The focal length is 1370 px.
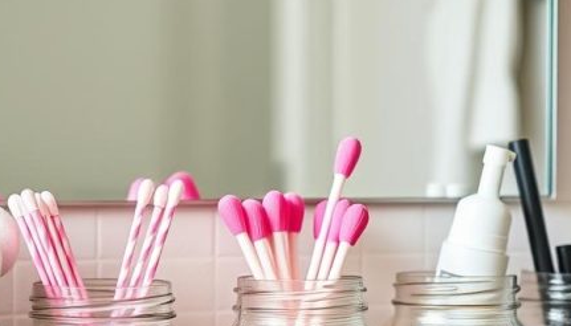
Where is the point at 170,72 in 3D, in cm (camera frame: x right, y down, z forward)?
(-10, -8, 122)

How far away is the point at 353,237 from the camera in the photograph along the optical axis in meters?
1.06

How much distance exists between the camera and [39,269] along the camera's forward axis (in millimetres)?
1024

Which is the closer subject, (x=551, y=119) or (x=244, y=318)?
(x=244, y=318)

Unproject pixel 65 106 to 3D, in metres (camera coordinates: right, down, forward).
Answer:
(-0.19, -0.05, 1.19)

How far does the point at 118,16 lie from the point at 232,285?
0.84 feet

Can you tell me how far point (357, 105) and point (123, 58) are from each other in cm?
23

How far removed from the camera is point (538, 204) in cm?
121

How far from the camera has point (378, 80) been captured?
1.30 meters

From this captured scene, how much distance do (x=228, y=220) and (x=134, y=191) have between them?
143 mm

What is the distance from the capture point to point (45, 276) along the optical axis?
1019mm

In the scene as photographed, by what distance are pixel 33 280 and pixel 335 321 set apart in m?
0.28

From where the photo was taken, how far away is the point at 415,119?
131 cm

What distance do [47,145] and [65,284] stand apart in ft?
0.64

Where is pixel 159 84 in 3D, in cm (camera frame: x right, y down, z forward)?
(-11, -7, 122)

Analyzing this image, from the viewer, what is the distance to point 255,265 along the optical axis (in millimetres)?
1071

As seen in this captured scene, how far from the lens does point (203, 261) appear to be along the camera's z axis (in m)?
1.21

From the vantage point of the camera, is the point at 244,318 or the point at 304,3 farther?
the point at 304,3

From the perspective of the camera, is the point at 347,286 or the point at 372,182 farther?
the point at 372,182

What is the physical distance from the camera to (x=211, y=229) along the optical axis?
1211 millimetres

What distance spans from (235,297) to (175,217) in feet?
0.30
